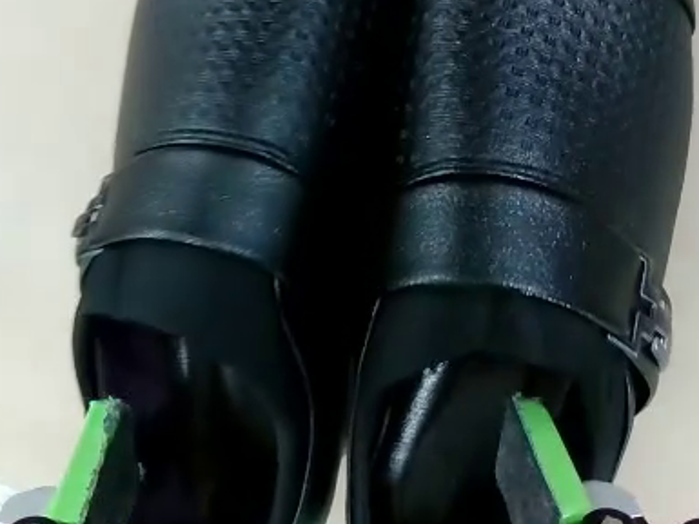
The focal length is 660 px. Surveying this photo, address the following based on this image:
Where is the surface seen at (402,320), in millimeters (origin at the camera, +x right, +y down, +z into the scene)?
(10, 12, 130)

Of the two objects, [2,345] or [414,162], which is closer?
[414,162]

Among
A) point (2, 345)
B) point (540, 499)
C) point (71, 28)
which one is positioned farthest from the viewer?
point (2, 345)

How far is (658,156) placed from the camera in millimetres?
149

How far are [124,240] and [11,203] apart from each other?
14.7 cm

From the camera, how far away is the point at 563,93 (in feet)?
0.445

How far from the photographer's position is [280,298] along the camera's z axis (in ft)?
0.451

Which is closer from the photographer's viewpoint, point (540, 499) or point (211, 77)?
point (540, 499)

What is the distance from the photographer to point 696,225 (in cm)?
19.9

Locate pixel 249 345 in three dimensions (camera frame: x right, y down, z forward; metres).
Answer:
(-0.021, 0.017, 0.135)

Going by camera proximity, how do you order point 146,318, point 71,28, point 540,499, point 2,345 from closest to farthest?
point 540,499, point 146,318, point 71,28, point 2,345

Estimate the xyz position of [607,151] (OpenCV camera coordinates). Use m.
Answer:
(0.058, -0.024, 0.138)

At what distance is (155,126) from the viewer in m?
0.148

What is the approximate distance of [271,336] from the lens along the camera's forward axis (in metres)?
0.136

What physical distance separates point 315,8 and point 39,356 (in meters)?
0.204

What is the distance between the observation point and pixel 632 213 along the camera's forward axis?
0.142 metres

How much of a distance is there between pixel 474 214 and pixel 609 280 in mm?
32

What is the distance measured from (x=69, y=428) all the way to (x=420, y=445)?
0.205 meters

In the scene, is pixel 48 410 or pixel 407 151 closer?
pixel 407 151

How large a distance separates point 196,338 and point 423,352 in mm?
46

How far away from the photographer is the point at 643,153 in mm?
145

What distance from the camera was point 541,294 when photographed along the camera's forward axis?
0.123 metres

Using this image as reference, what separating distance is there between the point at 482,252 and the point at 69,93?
0.179 meters
